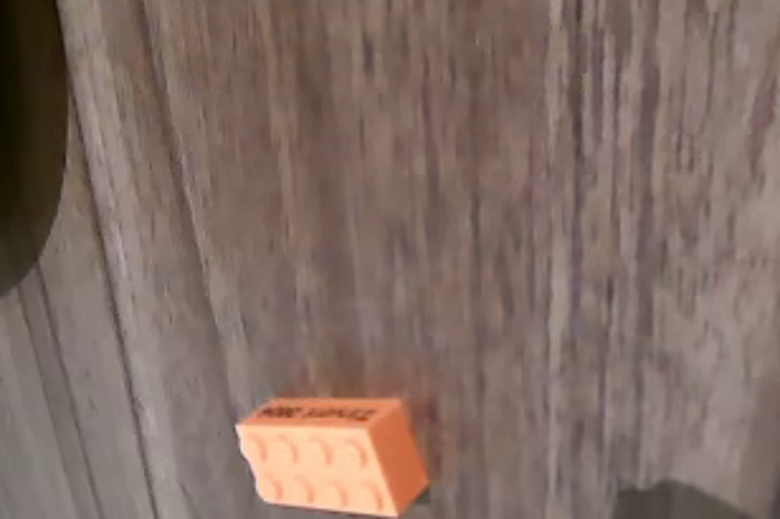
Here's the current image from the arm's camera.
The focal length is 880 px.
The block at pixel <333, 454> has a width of 2.0 cm.
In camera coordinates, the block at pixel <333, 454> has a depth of 15.6 cm.
